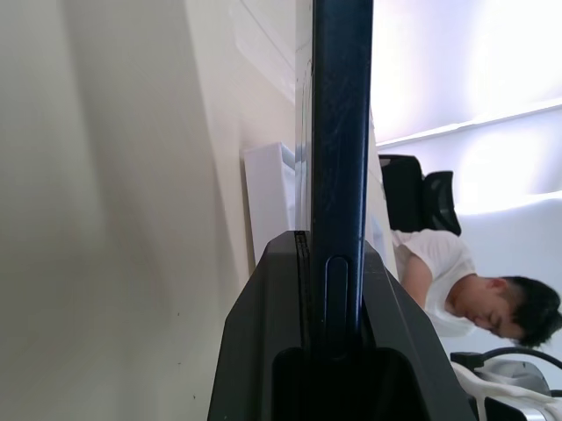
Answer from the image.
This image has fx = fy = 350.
Operator: Distance of point (233, 184) relative to point (518, 380) (cm)? Leave out the unit.
Robot: 24.5
Operator: What's the distance from my viewpoint to point (233, 184) (cm)? Leave out the unit.
Robot: 16.7
Operator: At what distance from the camera does point (518, 380) appear (cm)? Leave out the unit.
Robot: 24.4
